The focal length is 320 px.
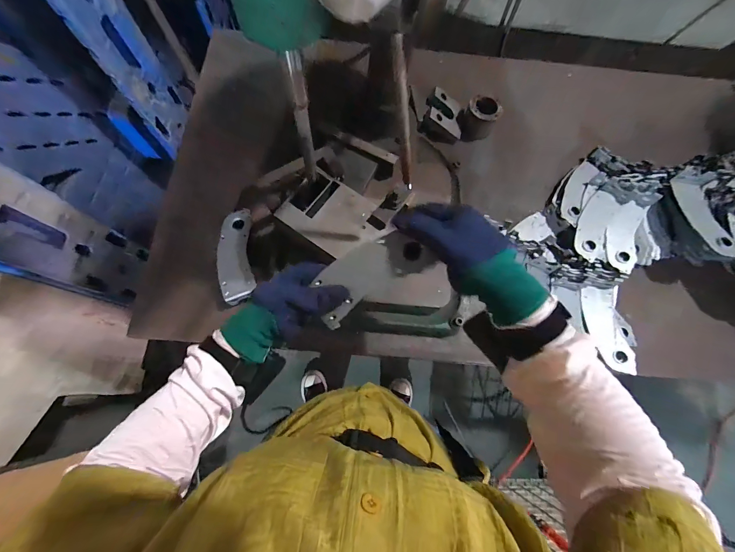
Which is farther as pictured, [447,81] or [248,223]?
[447,81]

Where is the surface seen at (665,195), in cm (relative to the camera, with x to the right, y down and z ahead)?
(62.1, -16.8, 67.1)

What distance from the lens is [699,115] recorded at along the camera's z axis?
0.769 meters

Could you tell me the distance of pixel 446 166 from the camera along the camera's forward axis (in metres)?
0.667

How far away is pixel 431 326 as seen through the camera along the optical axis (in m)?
0.609

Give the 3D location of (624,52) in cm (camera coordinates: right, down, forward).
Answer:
(90.6, -79.0, 113.3)

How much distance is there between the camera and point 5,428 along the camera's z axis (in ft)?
2.326

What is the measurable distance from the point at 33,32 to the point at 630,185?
1.210 meters

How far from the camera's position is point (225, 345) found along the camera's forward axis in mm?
375

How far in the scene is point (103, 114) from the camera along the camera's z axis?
2.538ft

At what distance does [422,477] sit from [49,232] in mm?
747

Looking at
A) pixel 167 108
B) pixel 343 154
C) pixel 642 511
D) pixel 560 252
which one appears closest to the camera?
pixel 642 511

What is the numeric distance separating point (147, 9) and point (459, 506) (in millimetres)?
1081

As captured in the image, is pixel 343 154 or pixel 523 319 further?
pixel 343 154

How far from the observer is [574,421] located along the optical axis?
29.0 cm

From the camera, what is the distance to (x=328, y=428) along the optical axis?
1.167 ft

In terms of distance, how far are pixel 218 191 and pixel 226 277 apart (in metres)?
0.211

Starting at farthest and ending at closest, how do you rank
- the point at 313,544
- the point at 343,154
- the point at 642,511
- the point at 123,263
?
1. the point at 123,263
2. the point at 343,154
3. the point at 642,511
4. the point at 313,544

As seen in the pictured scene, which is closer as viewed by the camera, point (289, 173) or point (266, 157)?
point (289, 173)

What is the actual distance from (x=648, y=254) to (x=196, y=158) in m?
0.959

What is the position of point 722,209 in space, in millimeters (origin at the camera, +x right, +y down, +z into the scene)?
(701, -132, 635)

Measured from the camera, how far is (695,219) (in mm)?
652

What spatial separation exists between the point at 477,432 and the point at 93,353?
136.2 cm
